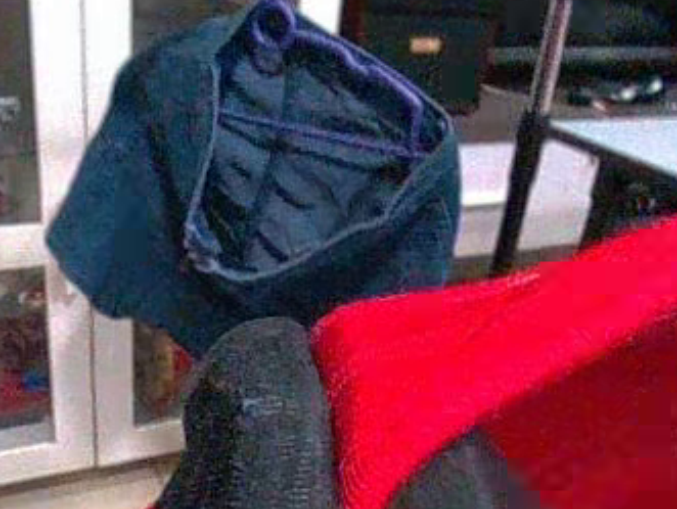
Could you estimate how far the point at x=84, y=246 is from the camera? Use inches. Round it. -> 32 inches
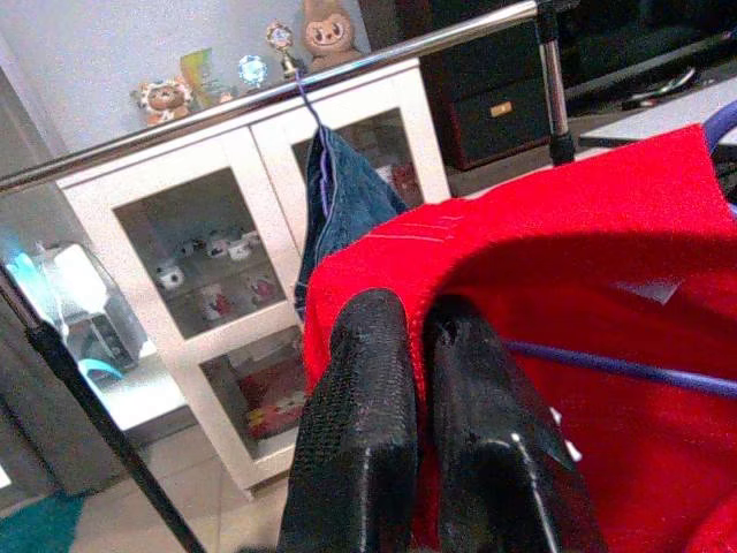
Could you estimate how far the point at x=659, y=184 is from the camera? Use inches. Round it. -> 3 inches
